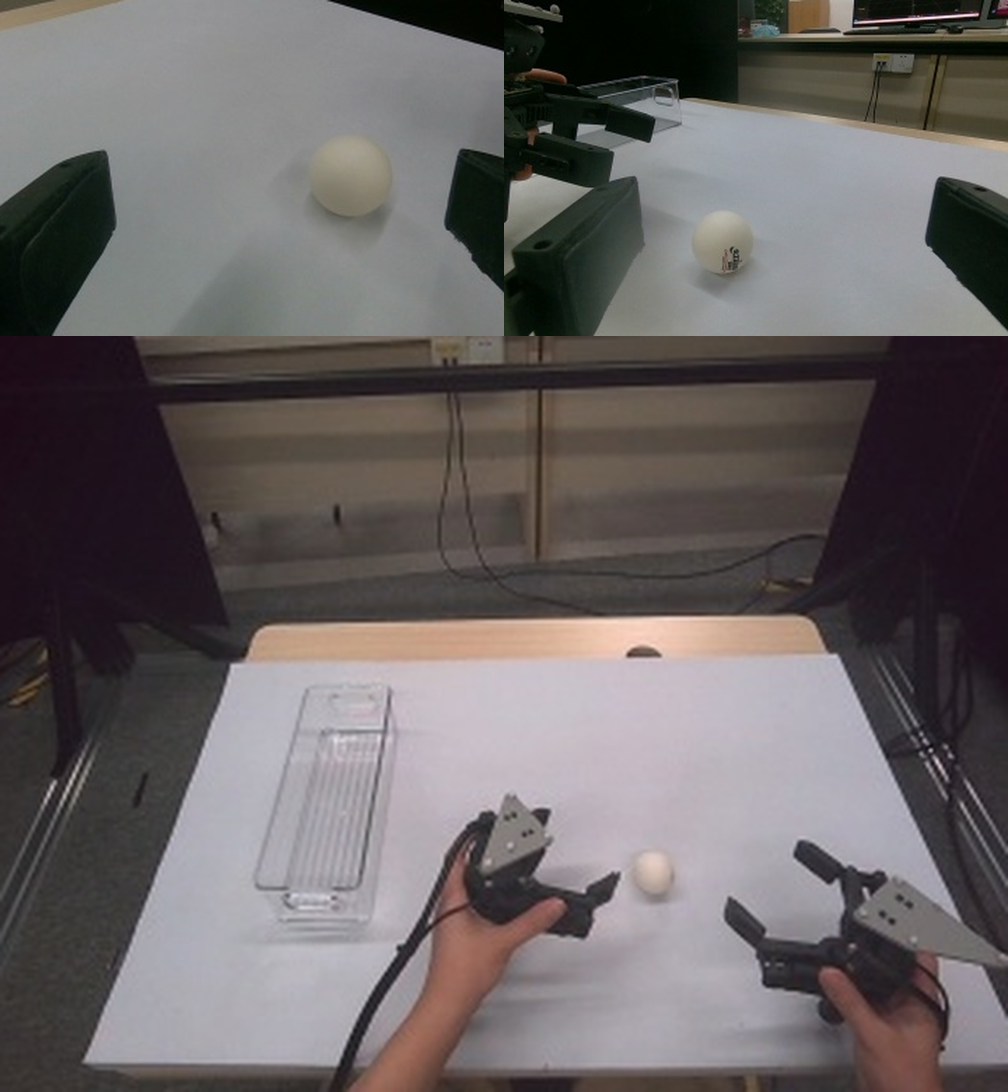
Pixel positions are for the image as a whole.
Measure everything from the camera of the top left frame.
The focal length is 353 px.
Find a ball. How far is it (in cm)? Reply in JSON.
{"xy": [349, 174], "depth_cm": 16.0}
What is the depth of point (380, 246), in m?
0.171
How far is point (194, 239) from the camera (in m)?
0.166
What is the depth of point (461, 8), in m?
0.678
